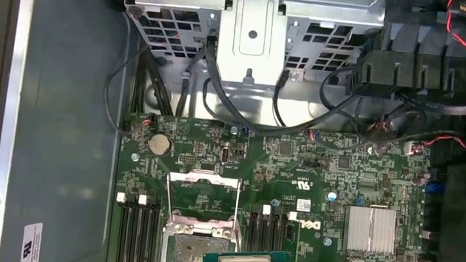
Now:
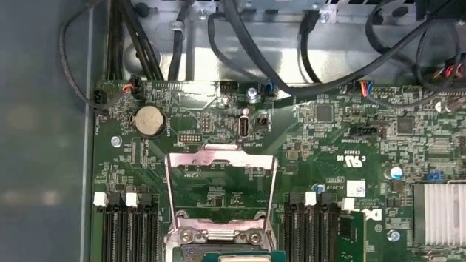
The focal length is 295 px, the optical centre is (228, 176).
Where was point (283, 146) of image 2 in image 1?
[253, 170]
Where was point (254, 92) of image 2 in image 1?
[235, 130]
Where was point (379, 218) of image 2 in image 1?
[318, 228]
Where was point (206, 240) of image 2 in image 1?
[192, 232]
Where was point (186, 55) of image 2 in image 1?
[190, 96]
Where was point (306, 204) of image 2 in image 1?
[263, 213]
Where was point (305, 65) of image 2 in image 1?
[275, 111]
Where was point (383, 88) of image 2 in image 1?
[330, 133]
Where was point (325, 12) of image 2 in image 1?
[294, 73]
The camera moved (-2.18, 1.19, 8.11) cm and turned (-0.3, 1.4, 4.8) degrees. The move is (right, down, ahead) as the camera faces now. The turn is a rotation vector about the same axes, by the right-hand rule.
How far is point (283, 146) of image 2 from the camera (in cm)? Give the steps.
Match in image 1: (253, 170)
Lens distortion: small
Without the rotation = (253, 170) rotated by (0.3, -1.4, -4.8) degrees = (245, 167)
Parallax in x = 245 − 283 = -38 px
Pixels from centre = 245 − 228 = 17 px
Depth = (focal length × move right − pixels from centre × move ahead) ÷ parallax = (295 × (-2.18) − 17 × 8.11) ÷ (-38) = (-643.1 − 137.87) ÷ (-38) = -780.97 ÷ (-38) = 20.6 cm
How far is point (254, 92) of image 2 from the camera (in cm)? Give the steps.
Match in image 1: (235, 130)
Lens distortion: small
Without the rotation = (235, 130) rotated by (0.3, -1.4, -4.8) degrees = (224, 128)
Parallax in y = 128 − 92 = 36 px
Pixels from centre = 128 − 176 = -48 px
Depth = (focal length × move down − pixels from centre × move ahead) ÷ parallax = (295 × 1.19 − (-48) × 8.11) ÷ 36 = (351.05 − (-389.28)) ÷ 36 = 740.33 ÷ 36 = 20.6 cm
